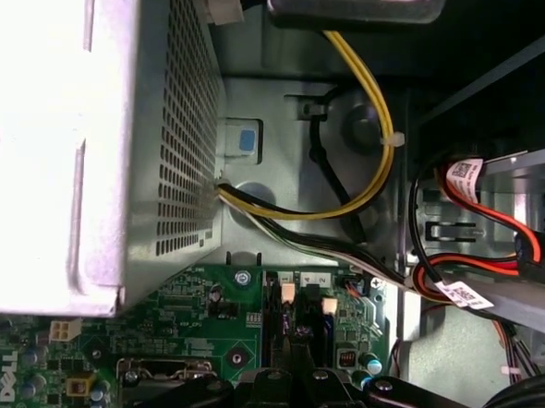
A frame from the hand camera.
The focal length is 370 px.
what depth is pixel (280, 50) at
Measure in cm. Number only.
17.6
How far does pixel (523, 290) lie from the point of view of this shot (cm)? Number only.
12.4
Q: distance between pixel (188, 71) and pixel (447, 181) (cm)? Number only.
11.5
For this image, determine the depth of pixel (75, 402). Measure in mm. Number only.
190
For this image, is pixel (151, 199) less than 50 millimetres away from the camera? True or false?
false
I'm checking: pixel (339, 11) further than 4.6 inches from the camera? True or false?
false
